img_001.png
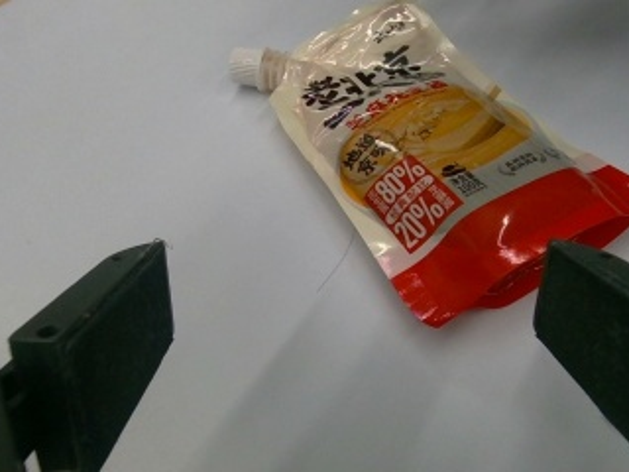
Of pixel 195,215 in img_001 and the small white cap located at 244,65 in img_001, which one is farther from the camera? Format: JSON {"answer": "small white cap located at 244,65 in img_001"}
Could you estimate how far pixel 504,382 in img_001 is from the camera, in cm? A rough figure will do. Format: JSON {"answer_cm": 12}
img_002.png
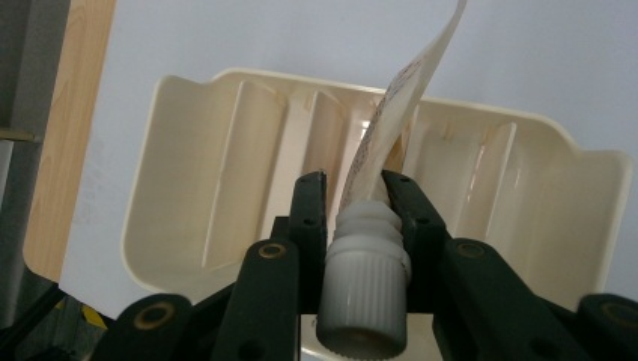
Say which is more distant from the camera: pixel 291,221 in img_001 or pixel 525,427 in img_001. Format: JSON {"answer": "pixel 291,221 in img_001"}
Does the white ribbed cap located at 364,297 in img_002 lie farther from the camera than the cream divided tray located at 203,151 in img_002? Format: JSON {"answer": false}
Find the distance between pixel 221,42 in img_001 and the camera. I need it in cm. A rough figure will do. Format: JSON {"answer_cm": 24}
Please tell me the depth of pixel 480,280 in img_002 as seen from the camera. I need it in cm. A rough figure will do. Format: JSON {"answer_cm": 6}
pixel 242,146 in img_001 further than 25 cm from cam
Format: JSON {"answer": false}
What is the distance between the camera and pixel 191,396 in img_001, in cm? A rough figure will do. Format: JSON {"answer_cm": 14}
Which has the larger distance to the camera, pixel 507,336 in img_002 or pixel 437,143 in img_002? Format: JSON {"answer": "pixel 437,143 in img_002"}
